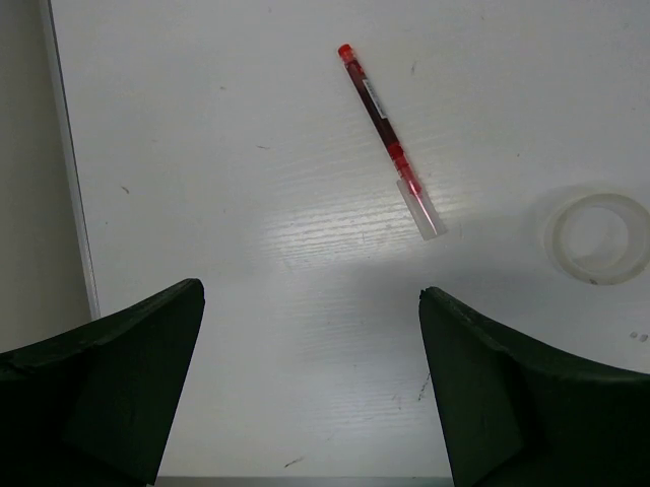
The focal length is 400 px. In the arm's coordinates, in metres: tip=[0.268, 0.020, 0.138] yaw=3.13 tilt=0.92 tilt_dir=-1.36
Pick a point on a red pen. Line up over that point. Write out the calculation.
Red pen: at (428, 220)
Spot straight below the gripper: (369, 272)
Gap right in the picture ≈ 0.039 m
Gap up in the picture ≈ 0.034 m
Picture right, in the arm's axes = (cos(yaw), sin(yaw)) = (cos(3.13), sin(3.13)) = (-1.000, 0.012)
Picture up, in the arm's axes = (-sin(yaw), cos(yaw)) = (-0.012, -1.000)
Move = gap right × picture right + gap up × picture up = 0.039 × (-1.000, 0.012) + 0.034 × (-0.012, -1.000) = (-0.039, -0.034) m
Goal = tip + move = (0.268, 0.020) + (-0.039, -0.034) = (0.229, -0.014) m
Length of the move = √((-0.039)² + (-0.034)²) = 0.052 m
Lined up already (within 0.02 m)? 0.052 ≥ 0.02, so no
